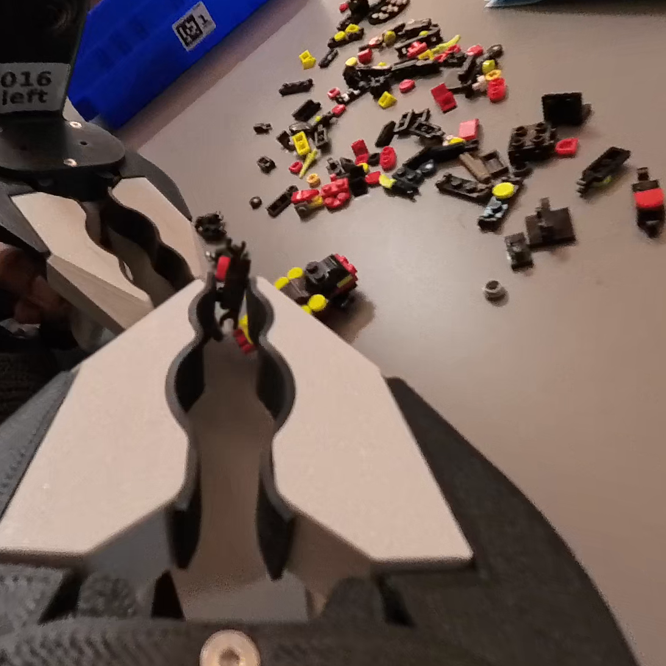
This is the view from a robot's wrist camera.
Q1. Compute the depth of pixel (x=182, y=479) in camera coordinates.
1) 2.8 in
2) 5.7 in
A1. 1)

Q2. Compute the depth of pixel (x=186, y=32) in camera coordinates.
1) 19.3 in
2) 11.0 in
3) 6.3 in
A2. 1)

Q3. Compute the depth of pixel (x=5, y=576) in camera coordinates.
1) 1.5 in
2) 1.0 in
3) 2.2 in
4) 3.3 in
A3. 3)

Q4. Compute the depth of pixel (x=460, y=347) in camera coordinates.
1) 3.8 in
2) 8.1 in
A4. 2)

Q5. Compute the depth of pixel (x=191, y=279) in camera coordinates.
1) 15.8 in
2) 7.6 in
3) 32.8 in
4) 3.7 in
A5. 2)

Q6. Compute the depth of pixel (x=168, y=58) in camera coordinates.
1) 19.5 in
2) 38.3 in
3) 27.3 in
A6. 1)

